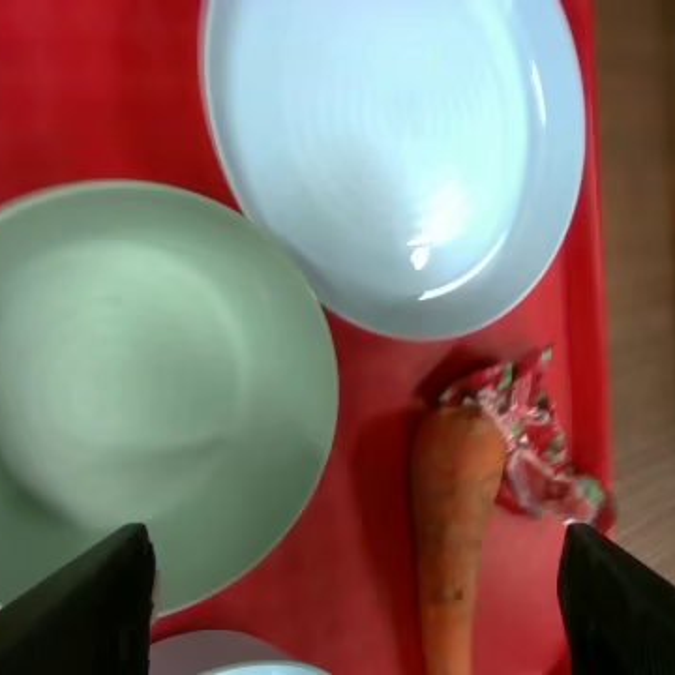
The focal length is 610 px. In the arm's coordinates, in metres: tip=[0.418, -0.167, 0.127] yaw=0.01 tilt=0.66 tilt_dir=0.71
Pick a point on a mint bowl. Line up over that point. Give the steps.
Mint bowl: pixel (100, 394)
Where the gripper would land: (161, 420)
Gap right in the picture: about -0.020 m
Gap up in the picture: about 0.010 m
Picture right, in the arm's axes = (cos(yaw), sin(yaw)) = (cos(0.01), sin(0.01)) = (1.000, 0.010)
Picture up, in the arm's axes = (-sin(yaw), cos(yaw)) = (-0.010, 1.000)
Move = gap right * picture right + gap up * picture up = -0.020 * (1.000, 0.010) + 0.010 * (-0.010, 1.000) = (-0.020, 0.010) m
New position = tip + move = (0.418, -0.167) + (-0.020, 0.010) = (0.398, -0.157) m
Length of the move = sqrt((-0.020)^2 + 0.010^2) = 0.022 m
Already lined up (within 0.02 m)? 0.022 >= 0.02, so no
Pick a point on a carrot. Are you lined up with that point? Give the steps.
Carrot: pixel (450, 527)
Where the gripper would land: (161, 420)
Gap right in the picture: about 0.111 m
Gap up in the picture: about -0.050 m
Picture right, in the arm's axes = (cos(yaw), sin(yaw)) = (cos(0.01), sin(0.01)) = (1.000, 0.010)
Picture up, in the arm's axes = (-sin(yaw), cos(yaw)) = (-0.010, 1.000)
Move = gap right * picture right + gap up * picture up = 0.111 * (1.000, 0.010) + (-0.050) * (-0.010, 1.000) = (0.112, -0.049) m
New position = tip + move = (0.418, -0.167) + (0.112, -0.049) = (0.530, -0.216) m
Length of the move = sqrt(0.112^2 + (-0.049)^2) = 0.122 m
Lined up (within 0.02 m)? 0.122 >= 0.02, so no
